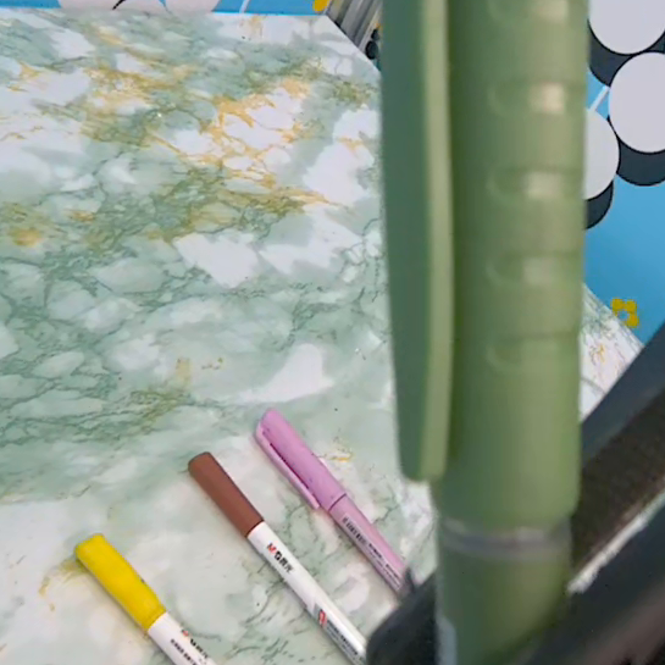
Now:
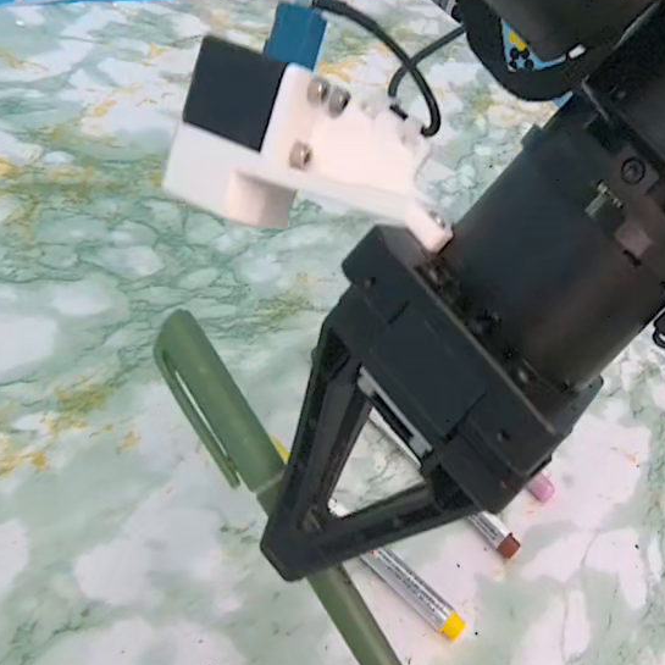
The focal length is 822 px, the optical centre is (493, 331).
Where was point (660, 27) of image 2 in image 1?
moved
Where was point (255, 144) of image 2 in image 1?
moved
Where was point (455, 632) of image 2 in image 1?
out of view
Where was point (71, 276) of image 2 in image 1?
out of view
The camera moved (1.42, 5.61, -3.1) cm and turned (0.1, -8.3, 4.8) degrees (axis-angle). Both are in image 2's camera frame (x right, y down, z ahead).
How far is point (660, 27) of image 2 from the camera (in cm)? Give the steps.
Match in image 1: it moved, so can't triangulate
Depth ≈ 19.3 cm
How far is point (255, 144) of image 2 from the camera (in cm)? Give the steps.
Match in image 1: it moved, so can't triangulate
Depth ≈ 22.6 cm
